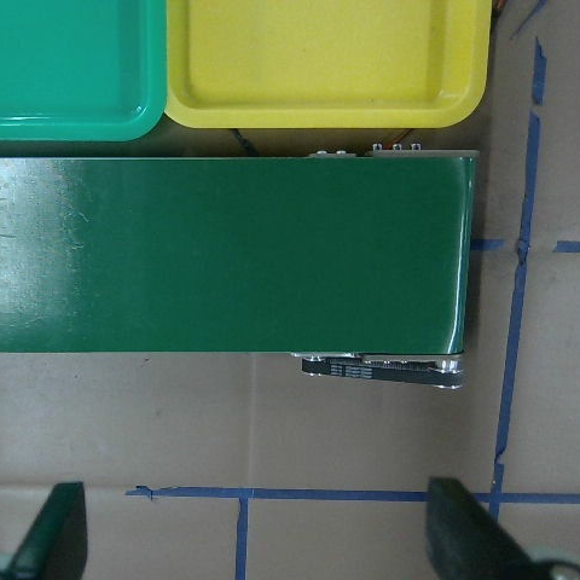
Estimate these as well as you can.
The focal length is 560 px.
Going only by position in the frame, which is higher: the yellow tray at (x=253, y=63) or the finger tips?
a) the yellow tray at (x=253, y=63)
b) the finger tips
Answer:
a
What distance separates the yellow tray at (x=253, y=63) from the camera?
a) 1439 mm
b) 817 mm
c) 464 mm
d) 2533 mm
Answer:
c
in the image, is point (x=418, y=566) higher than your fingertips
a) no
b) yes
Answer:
a
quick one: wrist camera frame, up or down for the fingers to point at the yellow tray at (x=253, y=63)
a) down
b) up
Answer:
b
